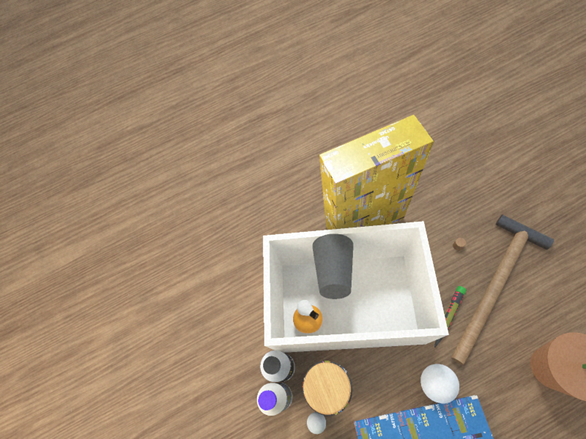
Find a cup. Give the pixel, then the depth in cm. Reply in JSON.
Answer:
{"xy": [333, 265], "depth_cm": 62.1}

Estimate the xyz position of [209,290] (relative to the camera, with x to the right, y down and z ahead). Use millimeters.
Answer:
(-196, 167, 822)

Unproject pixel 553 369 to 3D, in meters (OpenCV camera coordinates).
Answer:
(0.436, 0.252, 0.590)

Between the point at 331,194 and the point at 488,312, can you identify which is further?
the point at 488,312

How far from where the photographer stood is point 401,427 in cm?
65.3

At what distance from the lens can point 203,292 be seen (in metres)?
0.822

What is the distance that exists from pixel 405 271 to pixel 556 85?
0.671 meters

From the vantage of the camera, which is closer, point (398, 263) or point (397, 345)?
point (397, 345)

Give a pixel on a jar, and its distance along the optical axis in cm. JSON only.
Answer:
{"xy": [327, 388], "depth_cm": 57.2}

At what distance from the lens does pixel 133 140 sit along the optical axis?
1.041m

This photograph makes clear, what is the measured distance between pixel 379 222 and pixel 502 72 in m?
0.597

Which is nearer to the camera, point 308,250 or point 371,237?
point 371,237

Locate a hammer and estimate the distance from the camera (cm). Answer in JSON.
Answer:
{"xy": [498, 282], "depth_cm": 72.7}

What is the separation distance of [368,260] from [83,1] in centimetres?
147.4

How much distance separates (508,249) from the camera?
2.485 ft

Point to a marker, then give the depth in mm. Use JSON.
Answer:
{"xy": [453, 308], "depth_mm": 723}

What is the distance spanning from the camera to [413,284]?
729mm

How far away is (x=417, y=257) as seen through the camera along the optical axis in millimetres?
677

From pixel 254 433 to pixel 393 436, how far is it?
26.5 centimetres

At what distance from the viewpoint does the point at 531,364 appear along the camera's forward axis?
67.6cm

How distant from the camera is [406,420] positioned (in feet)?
2.156
